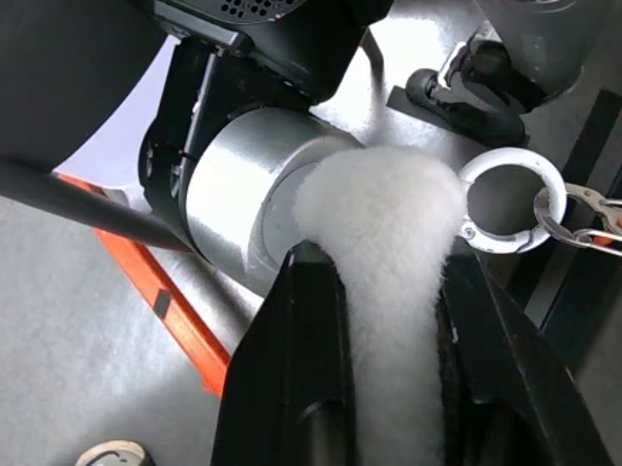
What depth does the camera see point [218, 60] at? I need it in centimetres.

24.5 cm

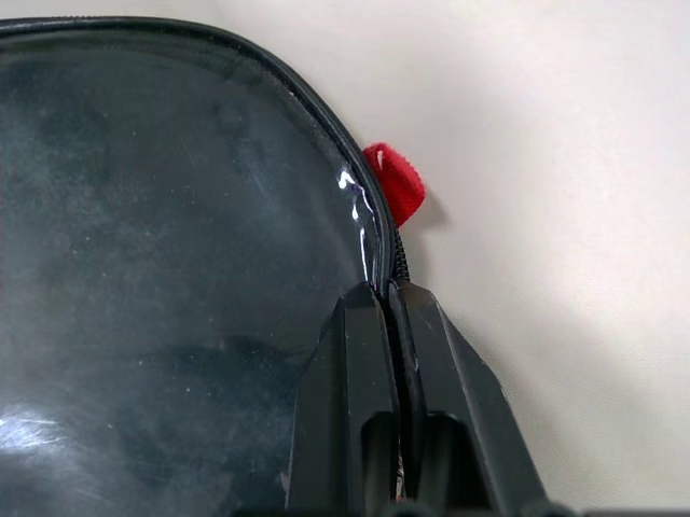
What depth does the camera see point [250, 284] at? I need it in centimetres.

10.5 cm

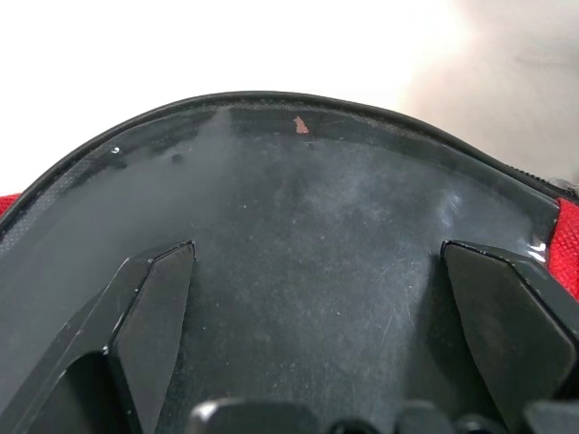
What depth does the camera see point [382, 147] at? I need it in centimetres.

12.4 cm

